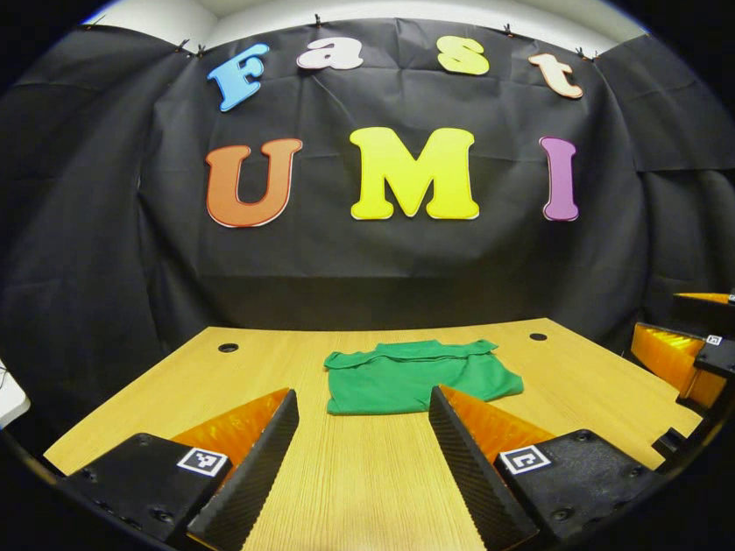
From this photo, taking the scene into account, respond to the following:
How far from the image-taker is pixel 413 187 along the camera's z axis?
692mm

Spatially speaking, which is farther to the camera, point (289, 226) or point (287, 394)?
point (289, 226)

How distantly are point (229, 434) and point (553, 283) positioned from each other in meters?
0.870

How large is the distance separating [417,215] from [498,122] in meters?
0.435

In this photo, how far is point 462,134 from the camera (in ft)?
2.173

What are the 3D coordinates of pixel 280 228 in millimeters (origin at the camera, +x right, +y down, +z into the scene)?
(-233, -145, 718)

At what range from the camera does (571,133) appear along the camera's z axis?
576 millimetres

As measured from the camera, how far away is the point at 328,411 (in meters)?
0.392

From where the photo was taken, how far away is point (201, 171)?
70.6 centimetres

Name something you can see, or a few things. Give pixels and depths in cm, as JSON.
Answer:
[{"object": "worktop", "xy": [161, 395], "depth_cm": 36.9}, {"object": "green shirt", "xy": [416, 377], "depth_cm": 49.3}]

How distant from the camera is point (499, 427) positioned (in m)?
0.094

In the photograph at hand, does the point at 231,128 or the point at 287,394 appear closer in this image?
the point at 287,394

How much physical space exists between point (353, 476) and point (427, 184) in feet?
2.359

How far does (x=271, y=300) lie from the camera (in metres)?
0.741

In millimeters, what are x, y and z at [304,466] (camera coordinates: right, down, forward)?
(-80, 274, 270)

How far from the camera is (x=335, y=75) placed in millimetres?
652

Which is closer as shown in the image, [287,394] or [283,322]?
[287,394]

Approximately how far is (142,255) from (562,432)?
1.133 m
